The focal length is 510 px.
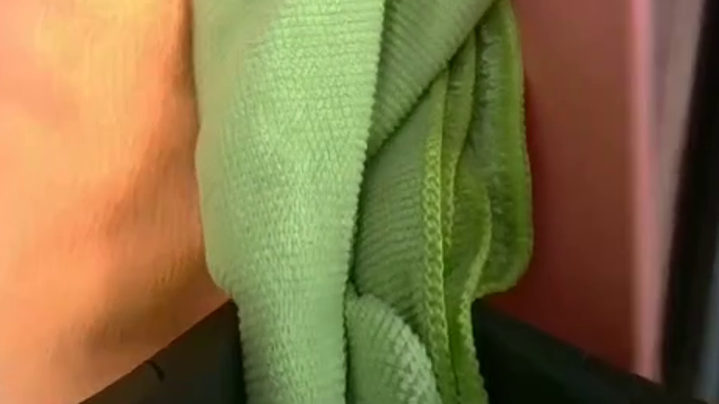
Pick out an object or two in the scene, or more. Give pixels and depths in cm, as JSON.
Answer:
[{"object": "rolled lime green towel", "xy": [349, 184], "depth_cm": 9.5}, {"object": "orange towel", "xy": [69, 184], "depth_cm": 10.5}]

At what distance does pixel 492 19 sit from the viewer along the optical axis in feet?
0.39

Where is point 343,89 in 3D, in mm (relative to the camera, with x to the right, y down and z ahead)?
(-3, -21, 95)

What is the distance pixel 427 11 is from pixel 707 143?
11.5 centimetres

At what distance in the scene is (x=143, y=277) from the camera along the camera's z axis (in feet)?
0.36

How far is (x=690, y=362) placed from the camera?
16.2 centimetres

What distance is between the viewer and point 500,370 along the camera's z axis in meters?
0.09

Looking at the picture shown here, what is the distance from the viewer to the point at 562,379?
0.07 meters

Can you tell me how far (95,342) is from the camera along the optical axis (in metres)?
0.11

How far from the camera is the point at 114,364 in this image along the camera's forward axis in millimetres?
108

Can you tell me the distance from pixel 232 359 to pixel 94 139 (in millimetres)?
63

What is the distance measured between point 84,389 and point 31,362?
13 mm

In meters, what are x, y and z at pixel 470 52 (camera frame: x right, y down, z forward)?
(0.024, -0.033, 0.118)

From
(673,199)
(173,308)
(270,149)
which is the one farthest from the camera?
(673,199)

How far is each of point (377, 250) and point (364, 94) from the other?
0.03 metres

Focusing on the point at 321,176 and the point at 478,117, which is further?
the point at 478,117

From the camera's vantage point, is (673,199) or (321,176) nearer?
(321,176)

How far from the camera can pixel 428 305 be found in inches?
3.70
